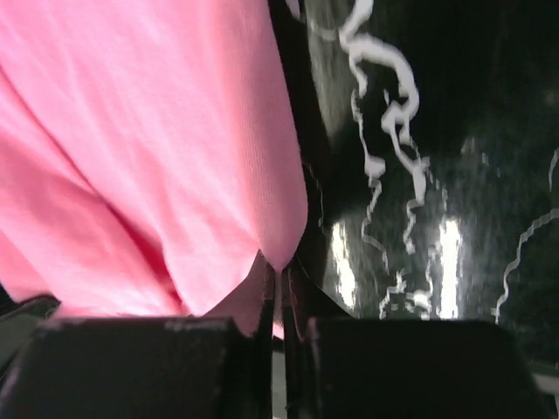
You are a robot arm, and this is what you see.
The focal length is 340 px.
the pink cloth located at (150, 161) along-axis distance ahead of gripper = 0.9 inches
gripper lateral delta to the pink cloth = 2.0 inches left
